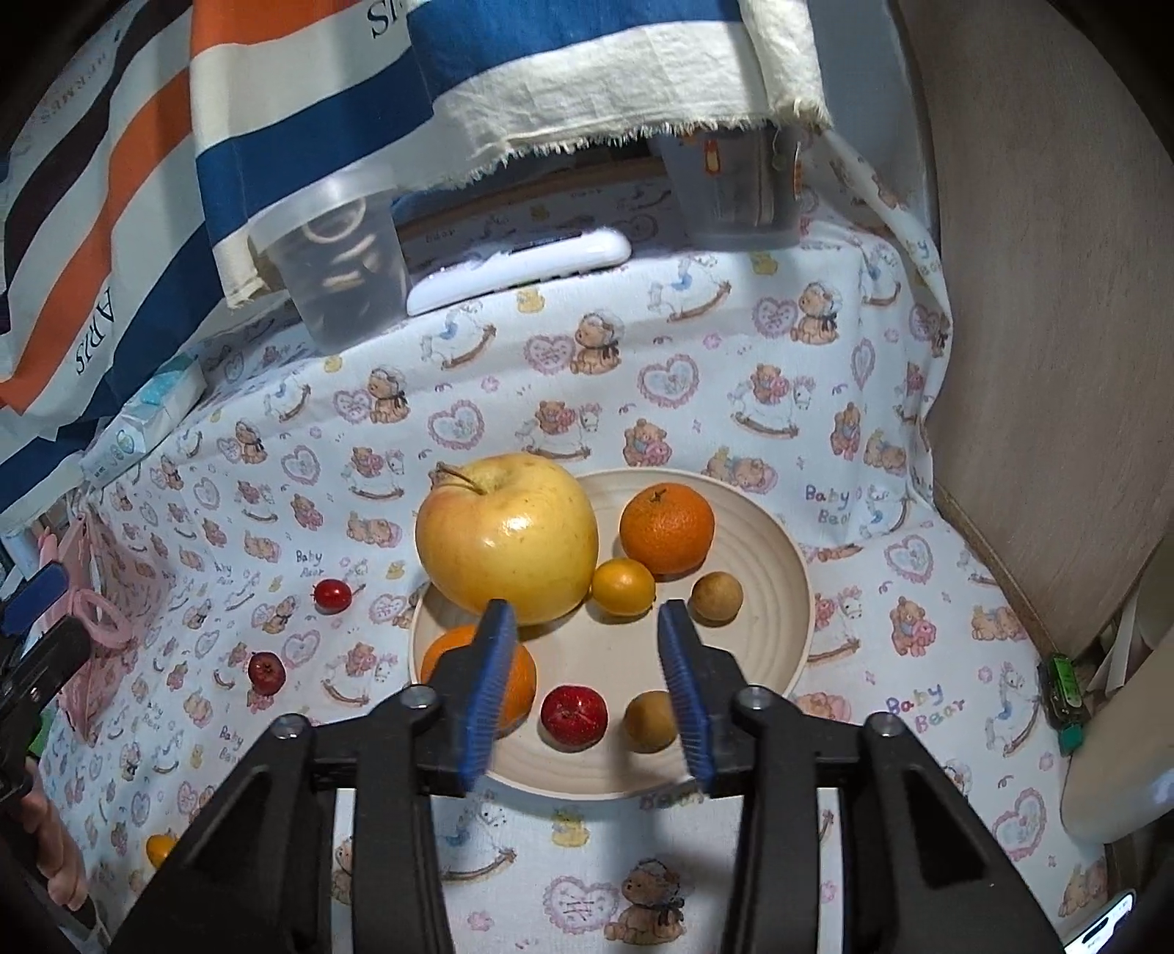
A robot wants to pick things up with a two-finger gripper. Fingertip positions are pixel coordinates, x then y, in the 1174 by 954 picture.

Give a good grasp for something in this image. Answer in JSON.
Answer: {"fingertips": [[241, 704], [306, 649]]}

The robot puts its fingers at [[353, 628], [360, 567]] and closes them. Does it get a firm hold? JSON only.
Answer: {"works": false, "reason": "slips"}

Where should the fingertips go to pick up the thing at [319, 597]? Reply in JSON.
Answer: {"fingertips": [[334, 635], [343, 572]]}

